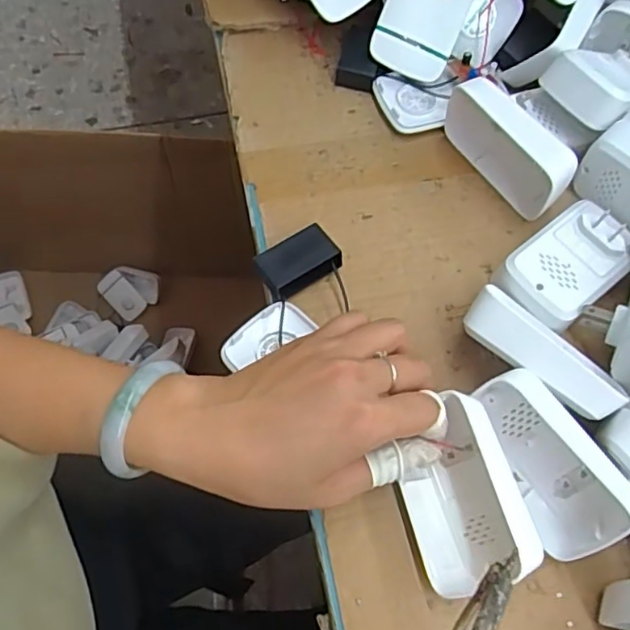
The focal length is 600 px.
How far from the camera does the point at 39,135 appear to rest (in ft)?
2.913

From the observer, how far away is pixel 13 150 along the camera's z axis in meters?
0.900

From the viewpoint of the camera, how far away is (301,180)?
0.417 m

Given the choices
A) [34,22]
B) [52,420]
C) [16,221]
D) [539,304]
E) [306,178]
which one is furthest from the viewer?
[34,22]

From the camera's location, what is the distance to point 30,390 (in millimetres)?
310

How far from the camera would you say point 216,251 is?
1164 mm

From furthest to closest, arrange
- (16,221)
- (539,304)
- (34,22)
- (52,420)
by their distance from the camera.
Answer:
(34,22), (16,221), (539,304), (52,420)

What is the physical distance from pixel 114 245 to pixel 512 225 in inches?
34.41

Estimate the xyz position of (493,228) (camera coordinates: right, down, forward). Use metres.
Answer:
(0.122, -0.059, 0.412)

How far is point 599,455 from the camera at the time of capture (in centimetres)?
30.5

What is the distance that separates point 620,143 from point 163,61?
51.58 inches

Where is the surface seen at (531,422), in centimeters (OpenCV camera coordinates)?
(11.8, 5.8, 33.0)

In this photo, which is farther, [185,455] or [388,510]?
[388,510]

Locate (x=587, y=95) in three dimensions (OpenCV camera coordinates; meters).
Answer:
(0.180, -0.145, 0.399)

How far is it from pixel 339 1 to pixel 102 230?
30.32 inches

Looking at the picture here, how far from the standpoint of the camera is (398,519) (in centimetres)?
32.9

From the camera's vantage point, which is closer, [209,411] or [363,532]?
[209,411]

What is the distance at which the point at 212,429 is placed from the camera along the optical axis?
28.0 cm

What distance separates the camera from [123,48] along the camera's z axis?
145.9 cm

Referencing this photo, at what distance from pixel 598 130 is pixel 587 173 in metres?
0.027

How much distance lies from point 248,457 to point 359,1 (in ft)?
1.112

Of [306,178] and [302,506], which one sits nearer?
[302,506]

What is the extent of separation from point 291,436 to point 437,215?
20.7 cm
